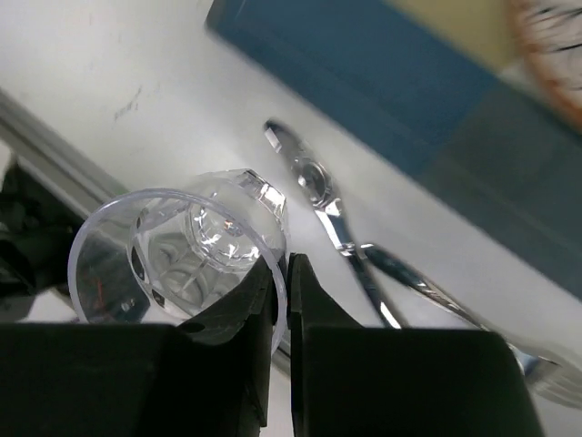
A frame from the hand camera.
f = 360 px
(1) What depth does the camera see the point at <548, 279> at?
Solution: around 0.232 meters
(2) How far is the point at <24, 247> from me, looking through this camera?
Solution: around 0.296 meters
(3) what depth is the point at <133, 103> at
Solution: around 0.298 meters
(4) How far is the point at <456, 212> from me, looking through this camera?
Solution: around 0.239 meters
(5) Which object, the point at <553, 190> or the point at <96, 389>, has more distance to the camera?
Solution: the point at <553, 190>
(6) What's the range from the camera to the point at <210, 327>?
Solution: around 0.075 meters
